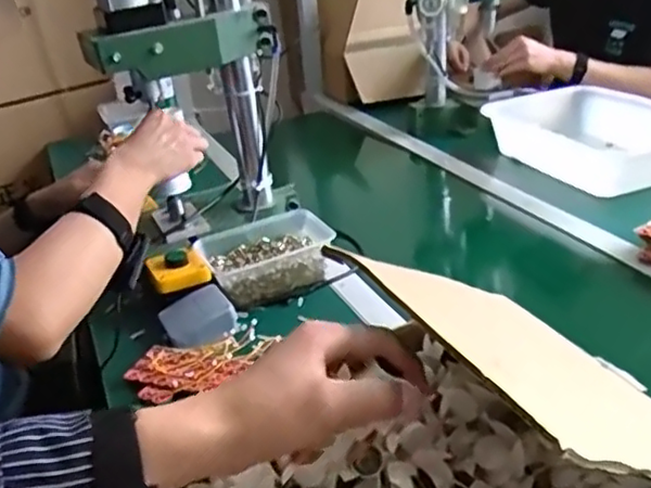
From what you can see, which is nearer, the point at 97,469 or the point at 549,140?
the point at 97,469

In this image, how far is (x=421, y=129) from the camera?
1.492 metres

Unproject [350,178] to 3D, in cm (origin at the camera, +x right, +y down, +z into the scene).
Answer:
(7.3, -18.9, 197.4)

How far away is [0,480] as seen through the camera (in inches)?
13.65

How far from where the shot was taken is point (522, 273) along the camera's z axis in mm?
1731

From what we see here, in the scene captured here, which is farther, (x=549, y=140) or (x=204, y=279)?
(x=549, y=140)

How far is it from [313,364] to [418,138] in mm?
1163

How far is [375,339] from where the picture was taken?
428 mm

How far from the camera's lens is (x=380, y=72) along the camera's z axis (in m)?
1.772

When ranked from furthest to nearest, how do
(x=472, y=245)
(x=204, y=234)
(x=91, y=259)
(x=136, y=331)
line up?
(x=472, y=245)
(x=204, y=234)
(x=136, y=331)
(x=91, y=259)

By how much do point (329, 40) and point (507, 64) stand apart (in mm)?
542

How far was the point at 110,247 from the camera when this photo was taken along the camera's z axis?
27.88 inches

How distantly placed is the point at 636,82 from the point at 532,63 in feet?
0.750

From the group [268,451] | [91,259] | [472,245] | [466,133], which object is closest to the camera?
[268,451]

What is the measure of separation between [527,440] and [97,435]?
0.947ft

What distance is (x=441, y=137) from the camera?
1.484 metres

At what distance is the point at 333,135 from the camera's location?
1939mm

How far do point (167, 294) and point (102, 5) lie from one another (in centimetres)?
36.4

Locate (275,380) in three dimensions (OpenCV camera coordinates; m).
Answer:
(-0.029, 0.077, 0.391)

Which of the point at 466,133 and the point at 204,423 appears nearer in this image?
the point at 204,423

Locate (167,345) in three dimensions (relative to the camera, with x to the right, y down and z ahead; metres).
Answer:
(-0.190, 0.122, 0.828)

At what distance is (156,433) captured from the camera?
37.7 centimetres

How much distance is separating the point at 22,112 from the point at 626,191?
54.18 inches
